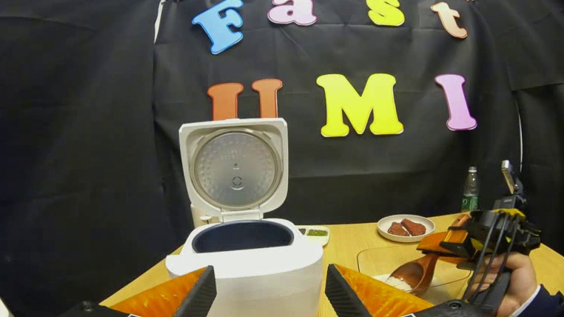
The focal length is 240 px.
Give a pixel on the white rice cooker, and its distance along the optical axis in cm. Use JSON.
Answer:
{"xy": [249, 281], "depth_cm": 23.9}

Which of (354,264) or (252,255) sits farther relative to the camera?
(354,264)

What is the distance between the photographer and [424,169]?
0.816 metres

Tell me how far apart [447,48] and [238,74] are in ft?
3.084

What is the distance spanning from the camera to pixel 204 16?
0.893 meters

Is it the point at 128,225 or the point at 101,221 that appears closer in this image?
the point at 101,221

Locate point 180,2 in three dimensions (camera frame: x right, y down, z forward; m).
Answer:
(-0.522, -0.937, 0.894)

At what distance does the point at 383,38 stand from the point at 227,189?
91.5cm

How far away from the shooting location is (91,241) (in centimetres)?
60.5

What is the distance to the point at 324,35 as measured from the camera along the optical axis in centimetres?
85.5

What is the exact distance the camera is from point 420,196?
32.54 inches

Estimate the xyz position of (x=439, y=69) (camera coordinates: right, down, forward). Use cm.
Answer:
(66.7, -43.5, 77.5)

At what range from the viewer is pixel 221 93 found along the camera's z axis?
0.915m

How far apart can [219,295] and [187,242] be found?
183 millimetres

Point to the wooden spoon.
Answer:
(414, 270)

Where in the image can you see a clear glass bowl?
(380, 263)

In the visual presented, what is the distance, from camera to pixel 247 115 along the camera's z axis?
2.993ft

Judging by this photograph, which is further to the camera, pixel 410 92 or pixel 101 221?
pixel 410 92

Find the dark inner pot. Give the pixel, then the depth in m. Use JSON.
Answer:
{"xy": [243, 236], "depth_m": 0.491}

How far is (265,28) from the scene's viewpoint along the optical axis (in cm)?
88.1

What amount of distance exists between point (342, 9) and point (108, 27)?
1023 mm
